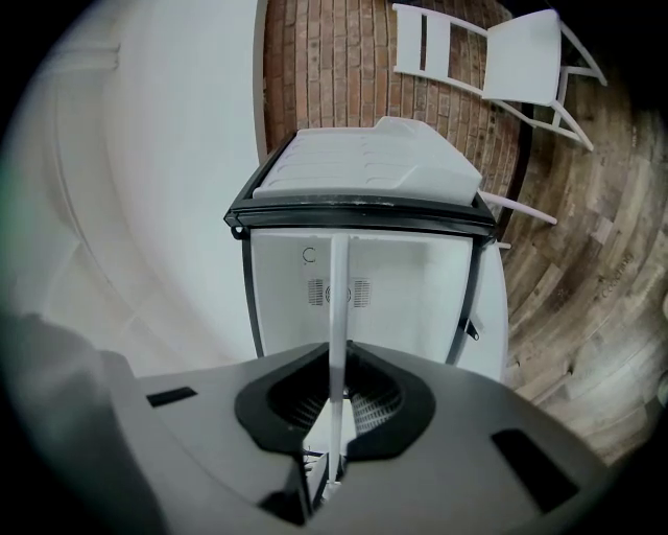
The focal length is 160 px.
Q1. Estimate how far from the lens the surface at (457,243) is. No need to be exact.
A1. 0.26 m, roughly.

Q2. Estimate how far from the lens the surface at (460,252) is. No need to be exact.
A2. 0.26 m, roughly.

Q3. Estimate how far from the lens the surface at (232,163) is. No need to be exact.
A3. 0.56 m, roughly.

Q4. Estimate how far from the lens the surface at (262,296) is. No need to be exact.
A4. 0.30 m, roughly.

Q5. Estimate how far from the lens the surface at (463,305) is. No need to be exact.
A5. 0.26 m, roughly.

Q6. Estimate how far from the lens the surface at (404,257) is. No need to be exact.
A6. 0.44 m, roughly.

